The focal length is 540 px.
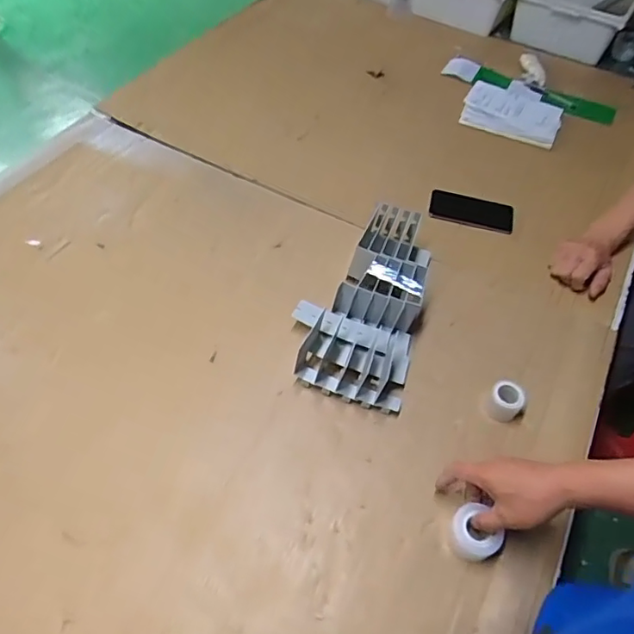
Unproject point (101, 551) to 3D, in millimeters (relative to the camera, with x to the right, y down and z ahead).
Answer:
(-255, 277, 631)

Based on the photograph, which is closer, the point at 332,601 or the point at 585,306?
the point at 332,601

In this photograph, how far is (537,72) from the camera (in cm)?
127.0

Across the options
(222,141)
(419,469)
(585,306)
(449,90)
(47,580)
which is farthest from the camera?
(222,141)

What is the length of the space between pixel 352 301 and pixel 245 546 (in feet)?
1.204

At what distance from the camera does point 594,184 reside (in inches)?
48.01

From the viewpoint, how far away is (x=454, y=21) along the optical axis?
4.944 ft

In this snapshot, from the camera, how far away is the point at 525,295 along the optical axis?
35.74 inches

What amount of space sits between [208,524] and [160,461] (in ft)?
0.360

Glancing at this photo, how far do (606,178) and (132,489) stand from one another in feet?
3.829

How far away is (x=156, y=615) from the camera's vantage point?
598 mm

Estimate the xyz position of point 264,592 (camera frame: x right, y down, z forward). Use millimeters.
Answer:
(-61, 316, 615)

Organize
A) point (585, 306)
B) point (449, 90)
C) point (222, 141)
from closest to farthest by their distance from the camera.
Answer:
point (585, 306)
point (449, 90)
point (222, 141)

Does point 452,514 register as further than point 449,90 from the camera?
No

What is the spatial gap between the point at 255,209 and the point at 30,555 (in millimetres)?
635

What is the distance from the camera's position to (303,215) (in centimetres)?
97.4

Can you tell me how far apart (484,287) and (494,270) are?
0.039 meters

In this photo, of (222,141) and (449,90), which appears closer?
(449,90)

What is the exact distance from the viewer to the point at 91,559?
625 millimetres

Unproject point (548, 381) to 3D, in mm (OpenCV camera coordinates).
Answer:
(374, 104, 866)

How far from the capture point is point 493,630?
59.9 centimetres

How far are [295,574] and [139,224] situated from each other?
632 millimetres

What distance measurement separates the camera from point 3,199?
92.6cm
